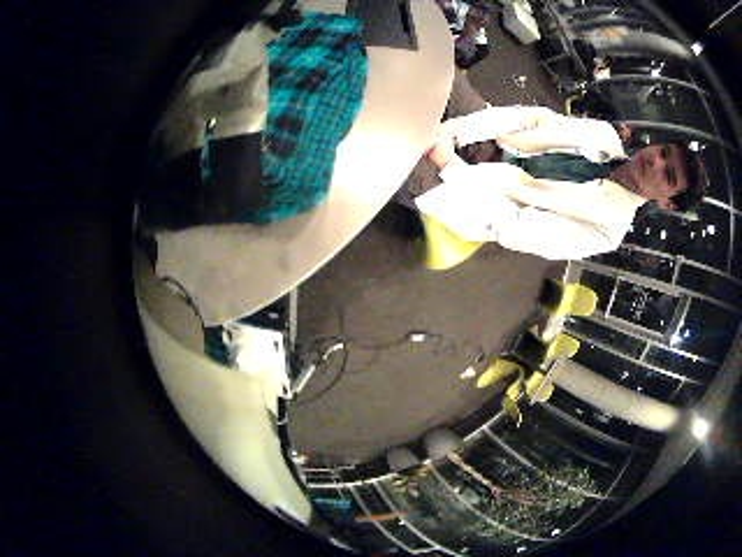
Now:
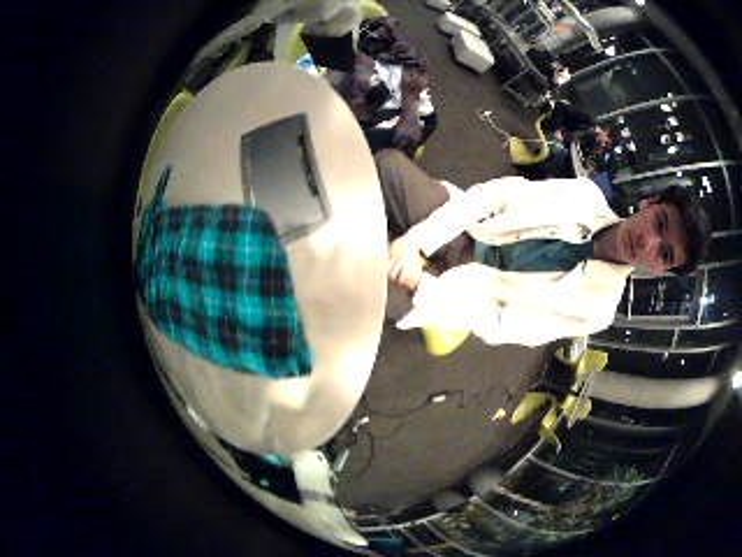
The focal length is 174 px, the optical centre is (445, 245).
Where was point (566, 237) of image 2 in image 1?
[588, 156]
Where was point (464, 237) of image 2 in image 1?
[493, 146]
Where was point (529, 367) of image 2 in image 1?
[507, 332]
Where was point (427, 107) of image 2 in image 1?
[482, 40]
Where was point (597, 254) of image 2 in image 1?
[612, 178]
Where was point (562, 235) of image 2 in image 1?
[584, 154]
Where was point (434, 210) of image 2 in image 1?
[474, 111]
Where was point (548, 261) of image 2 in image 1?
[569, 173]
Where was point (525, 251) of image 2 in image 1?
[549, 162]
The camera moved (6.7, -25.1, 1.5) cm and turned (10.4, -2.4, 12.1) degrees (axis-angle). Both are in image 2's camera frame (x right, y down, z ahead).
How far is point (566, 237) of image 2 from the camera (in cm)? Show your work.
In image 1: (588, 156)
Lens distortion: too large to triangulate
Depth by eye ≈ 38.7 cm
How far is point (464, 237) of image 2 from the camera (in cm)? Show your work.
In image 1: (493, 146)
Lens distortion: too large to triangulate
Depth by eye ≈ 60.1 cm
